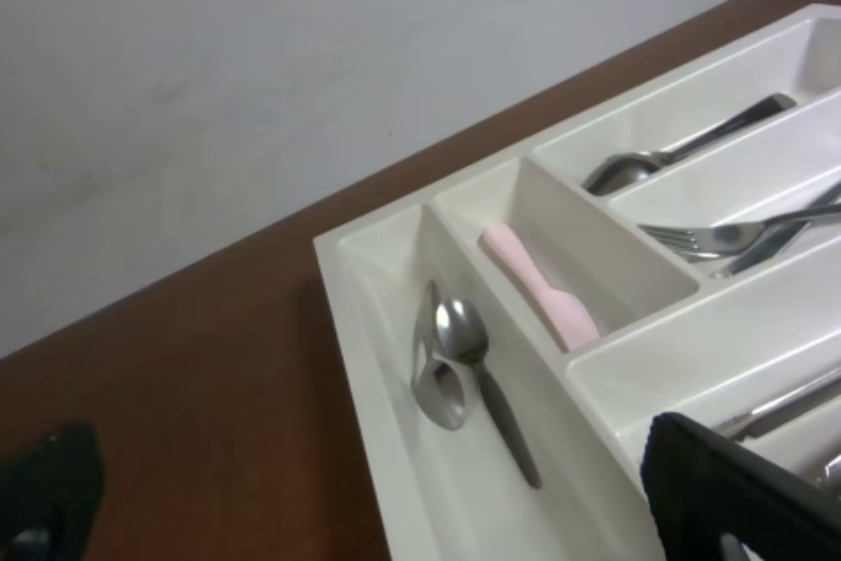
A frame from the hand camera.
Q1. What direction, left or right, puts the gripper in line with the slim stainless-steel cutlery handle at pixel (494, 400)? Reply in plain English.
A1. Aligning the TCP with the slim stainless-steel cutlery handle at pixel (494, 400) requires a shift to the right.

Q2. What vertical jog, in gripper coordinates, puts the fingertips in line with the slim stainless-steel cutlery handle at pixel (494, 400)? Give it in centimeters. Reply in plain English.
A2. The gripper's vertical error to the slim stainless-steel cutlery handle at pixel (494, 400), expressed in its own frame, is 14.1 cm down.

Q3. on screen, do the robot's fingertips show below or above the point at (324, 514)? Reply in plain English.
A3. In the photo, the robot's fingertips are above the point at (324, 514).

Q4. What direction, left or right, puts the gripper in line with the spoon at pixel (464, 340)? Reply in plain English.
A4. Aligning the TCP with the spoon at pixel (464, 340) requires a shift to the right.

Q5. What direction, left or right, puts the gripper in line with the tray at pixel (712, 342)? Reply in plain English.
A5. Aligning the TCP with the tray at pixel (712, 342) requires a shift to the right.

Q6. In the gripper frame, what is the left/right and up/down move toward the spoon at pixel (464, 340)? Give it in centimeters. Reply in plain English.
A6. Aligning the claw with the spoon at pixel (464, 340) in the gripper's frame takes 5.3 cm right and 13.1 cm down.

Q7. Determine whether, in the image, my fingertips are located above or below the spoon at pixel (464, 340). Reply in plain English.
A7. The fingertips appear below the spoon at pixel (464, 340) in the image.

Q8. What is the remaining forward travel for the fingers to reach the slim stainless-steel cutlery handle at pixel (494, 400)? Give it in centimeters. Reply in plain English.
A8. Measured along the approach axis, the fingertips are short of the slim stainless-steel cutlery handle at pixel (494, 400) by 17.1 cm.

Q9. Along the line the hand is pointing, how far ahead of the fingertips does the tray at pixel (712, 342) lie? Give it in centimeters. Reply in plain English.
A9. Ignoring sideways offset, the tray at pixel (712, 342) is ahead of the fingertips along the tool axis by 14.4 cm.

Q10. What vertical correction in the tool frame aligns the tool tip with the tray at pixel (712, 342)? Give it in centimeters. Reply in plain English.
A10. The TCP, moving up or down in the end effector's frame to center on the tray at pixel (712, 342), needs to go 8.3 cm down.

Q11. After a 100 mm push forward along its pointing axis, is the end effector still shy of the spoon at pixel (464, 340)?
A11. yes

